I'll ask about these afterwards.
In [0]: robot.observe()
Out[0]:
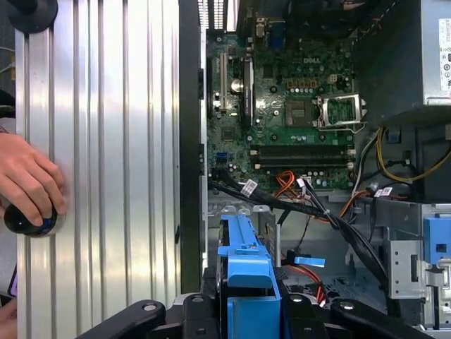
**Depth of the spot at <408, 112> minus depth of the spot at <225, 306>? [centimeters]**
Around 21.4 centimeters deeper.

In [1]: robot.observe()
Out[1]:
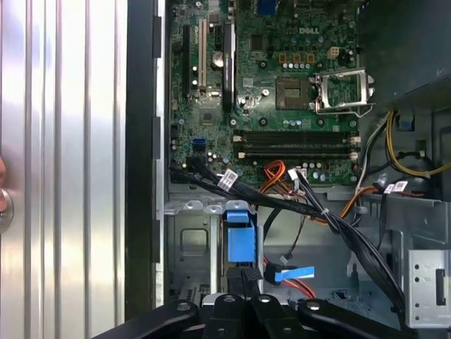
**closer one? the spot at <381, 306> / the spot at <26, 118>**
The spot at <381, 306>, it seems.

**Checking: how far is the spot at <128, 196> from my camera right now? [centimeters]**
That's 20.0 centimeters.

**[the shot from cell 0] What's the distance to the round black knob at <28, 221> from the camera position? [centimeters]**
About 39.1 centimeters.

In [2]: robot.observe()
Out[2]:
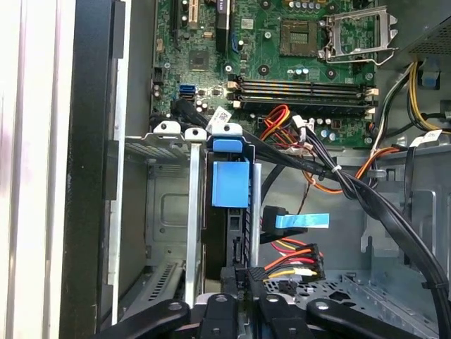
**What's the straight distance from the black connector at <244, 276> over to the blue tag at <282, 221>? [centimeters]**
Just about 4.0 centimeters.

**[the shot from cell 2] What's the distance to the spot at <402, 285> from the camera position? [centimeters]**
It's about 26.0 centimeters away.

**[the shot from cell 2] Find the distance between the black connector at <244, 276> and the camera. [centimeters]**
15.6 centimeters, roughly.

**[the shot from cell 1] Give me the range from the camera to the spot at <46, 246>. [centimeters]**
Depth: 37.1 centimeters.

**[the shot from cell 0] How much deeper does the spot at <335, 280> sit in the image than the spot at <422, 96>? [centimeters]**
14.3 centimeters, approximately.

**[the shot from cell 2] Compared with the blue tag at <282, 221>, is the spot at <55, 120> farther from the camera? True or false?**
True

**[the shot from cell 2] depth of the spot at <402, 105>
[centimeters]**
The camera is 31.8 centimeters from the spot at <402, 105>.

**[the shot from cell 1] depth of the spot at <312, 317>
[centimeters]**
I'd estimate 10.6 centimeters.

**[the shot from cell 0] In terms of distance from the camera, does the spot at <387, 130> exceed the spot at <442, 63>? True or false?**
True

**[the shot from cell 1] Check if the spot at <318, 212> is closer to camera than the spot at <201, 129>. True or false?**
True

